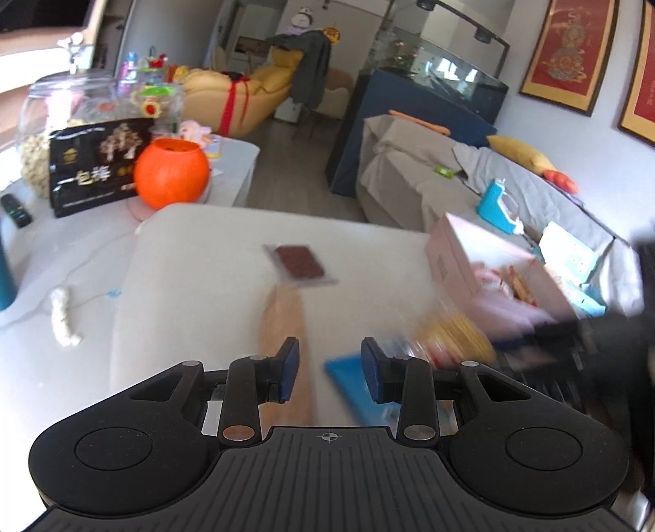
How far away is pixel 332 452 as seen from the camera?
0.055 meters

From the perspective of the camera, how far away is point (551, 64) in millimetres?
1240

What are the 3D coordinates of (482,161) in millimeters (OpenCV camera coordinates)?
(948, -674, 1624)

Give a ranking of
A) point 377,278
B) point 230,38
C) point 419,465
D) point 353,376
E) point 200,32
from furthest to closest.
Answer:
1. point 230,38
2. point 200,32
3. point 377,278
4. point 353,376
5. point 419,465

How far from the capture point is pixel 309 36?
139.2 centimetres

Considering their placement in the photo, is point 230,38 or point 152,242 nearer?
point 152,242

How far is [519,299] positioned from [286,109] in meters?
3.909

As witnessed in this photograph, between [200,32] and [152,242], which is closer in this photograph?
[152,242]

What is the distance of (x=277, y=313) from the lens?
23.1 cm

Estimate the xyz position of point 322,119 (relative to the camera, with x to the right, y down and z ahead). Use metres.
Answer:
(-0.064, -1.790, 3.325)

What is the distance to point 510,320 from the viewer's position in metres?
0.275

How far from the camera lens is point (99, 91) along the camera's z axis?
415 mm

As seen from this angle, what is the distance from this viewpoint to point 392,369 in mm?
100

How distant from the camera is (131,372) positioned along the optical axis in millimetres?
168

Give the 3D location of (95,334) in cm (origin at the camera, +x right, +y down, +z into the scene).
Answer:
(-27.3, 7.5, 27.8)

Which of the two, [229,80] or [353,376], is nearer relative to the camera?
[353,376]

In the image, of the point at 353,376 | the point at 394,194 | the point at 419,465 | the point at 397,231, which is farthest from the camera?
the point at 394,194

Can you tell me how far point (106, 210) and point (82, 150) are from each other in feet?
0.423

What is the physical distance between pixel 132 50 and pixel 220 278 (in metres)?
3.290

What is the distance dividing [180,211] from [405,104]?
1771 mm

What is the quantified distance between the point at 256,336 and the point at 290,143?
9.517 feet

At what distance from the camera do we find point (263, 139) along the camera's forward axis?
266.7 cm

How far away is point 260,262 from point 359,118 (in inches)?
68.99
